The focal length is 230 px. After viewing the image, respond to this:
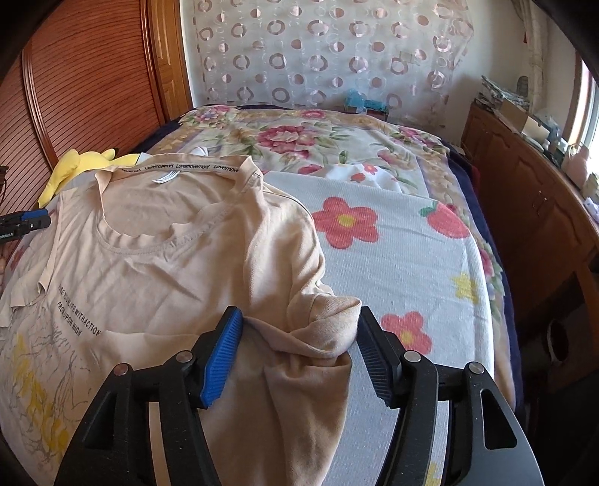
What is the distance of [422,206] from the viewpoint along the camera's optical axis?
0.179 meters

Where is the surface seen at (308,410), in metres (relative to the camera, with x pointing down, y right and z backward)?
(0.068, 0.004, -0.084)

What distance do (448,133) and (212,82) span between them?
6.786 feet

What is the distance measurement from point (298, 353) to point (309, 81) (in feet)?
6.318

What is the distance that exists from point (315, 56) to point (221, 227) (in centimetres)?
183.9

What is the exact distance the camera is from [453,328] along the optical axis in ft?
0.368

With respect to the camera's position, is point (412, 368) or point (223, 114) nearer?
point (412, 368)

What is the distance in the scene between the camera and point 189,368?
0.067 meters

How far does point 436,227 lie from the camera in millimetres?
164

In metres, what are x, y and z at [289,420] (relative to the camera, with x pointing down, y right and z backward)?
(0.073, -0.004, -0.082)

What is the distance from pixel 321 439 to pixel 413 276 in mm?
110

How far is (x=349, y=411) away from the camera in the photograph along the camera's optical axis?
0.090 m

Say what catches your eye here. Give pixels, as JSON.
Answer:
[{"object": "wooden cabinet", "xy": [531, 209]}]

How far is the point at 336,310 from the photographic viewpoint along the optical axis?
10.2 centimetres

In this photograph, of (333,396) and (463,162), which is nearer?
(333,396)

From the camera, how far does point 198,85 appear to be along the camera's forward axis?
154.7 centimetres

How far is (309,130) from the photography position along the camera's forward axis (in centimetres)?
89.2

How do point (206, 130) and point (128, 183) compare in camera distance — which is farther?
point (206, 130)
